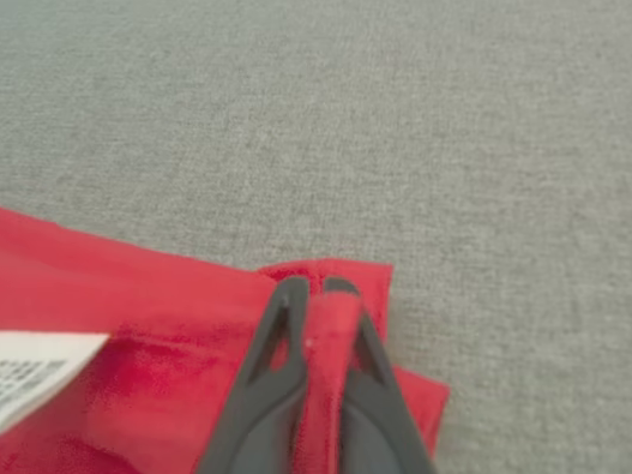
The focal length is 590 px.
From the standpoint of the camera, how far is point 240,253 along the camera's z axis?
155 mm

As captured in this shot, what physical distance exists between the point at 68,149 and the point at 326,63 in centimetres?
9.7

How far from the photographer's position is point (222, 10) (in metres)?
0.274

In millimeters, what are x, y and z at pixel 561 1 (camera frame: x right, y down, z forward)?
(102, -98, 245)

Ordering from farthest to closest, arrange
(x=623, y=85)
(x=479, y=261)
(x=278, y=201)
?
(x=623, y=85), (x=278, y=201), (x=479, y=261)

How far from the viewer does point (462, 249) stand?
149 millimetres

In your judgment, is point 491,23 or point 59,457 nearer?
point 59,457

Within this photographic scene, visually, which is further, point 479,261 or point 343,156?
point 343,156

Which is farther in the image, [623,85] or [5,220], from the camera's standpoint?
[623,85]

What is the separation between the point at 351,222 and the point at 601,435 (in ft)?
0.259

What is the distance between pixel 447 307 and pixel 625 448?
0.047m

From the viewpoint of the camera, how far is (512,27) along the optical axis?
0.753 feet

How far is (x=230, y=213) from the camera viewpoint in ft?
0.547

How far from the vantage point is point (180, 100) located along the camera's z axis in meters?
0.212

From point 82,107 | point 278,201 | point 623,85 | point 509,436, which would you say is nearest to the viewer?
point 509,436

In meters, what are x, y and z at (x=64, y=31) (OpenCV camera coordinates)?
(-0.117, -0.095, 0.273)

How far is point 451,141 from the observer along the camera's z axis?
0.589 ft

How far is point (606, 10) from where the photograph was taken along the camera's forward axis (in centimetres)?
23.5

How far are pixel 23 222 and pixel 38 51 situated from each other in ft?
0.428

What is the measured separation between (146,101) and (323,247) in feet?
0.335

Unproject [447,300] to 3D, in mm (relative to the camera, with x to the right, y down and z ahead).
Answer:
(31, 15, 139)

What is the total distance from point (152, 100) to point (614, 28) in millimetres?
175

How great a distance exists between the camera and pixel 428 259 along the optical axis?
0.148 meters
